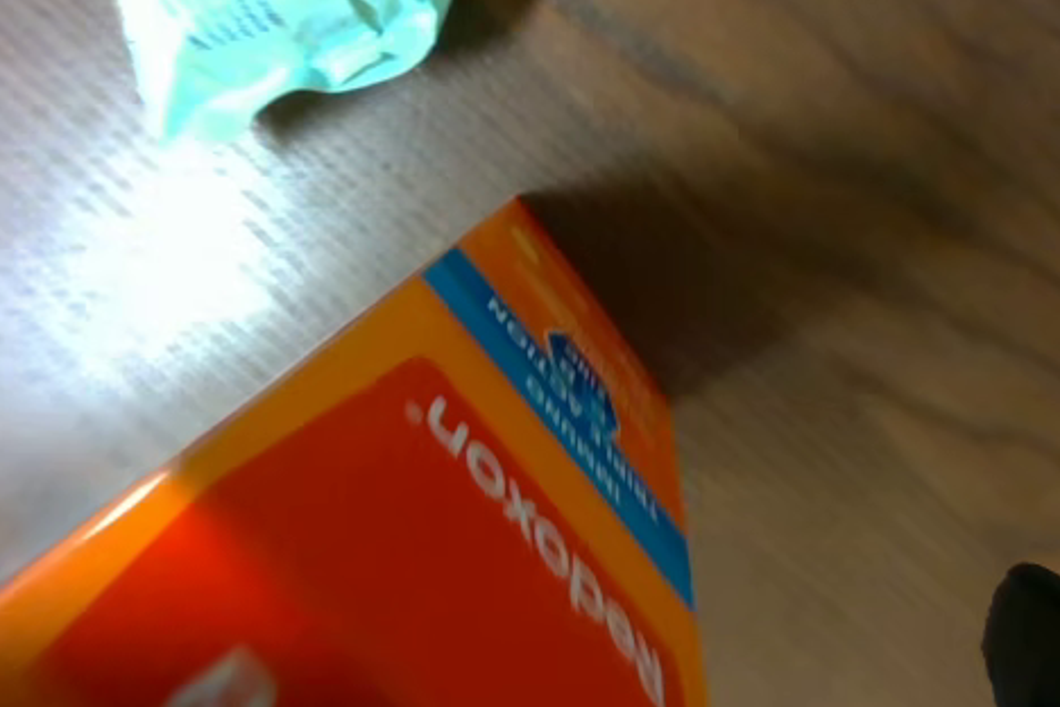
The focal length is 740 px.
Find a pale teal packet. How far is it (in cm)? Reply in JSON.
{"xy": [248, 28], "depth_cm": 13.9}
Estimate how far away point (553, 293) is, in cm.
15.7
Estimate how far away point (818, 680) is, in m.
0.222
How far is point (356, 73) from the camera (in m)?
0.151
